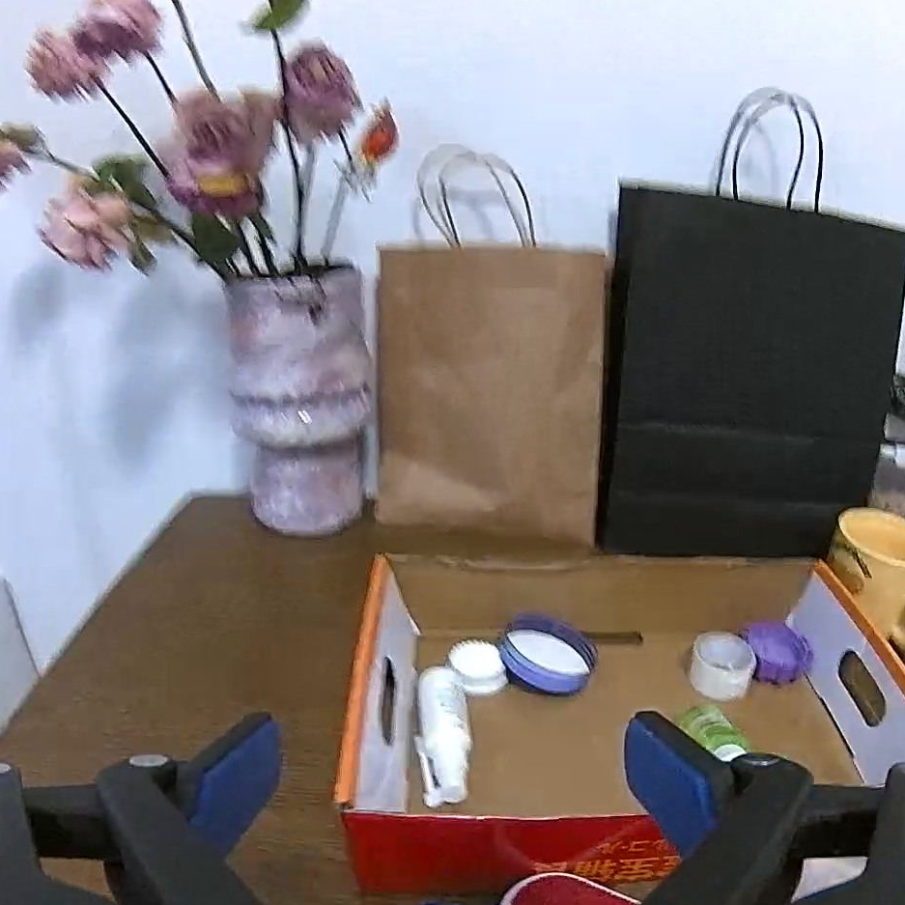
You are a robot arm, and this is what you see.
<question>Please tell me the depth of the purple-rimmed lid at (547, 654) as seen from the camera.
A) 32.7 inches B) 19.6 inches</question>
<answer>B)</answer>
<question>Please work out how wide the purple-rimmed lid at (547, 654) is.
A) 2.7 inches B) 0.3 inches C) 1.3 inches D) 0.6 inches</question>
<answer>A)</answer>
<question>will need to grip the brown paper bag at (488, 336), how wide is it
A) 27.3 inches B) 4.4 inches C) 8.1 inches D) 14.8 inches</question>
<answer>C)</answer>
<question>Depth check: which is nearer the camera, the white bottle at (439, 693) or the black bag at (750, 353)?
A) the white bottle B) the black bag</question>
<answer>A)</answer>
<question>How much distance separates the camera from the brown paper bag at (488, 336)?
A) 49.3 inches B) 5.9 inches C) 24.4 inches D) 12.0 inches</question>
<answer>C)</answer>
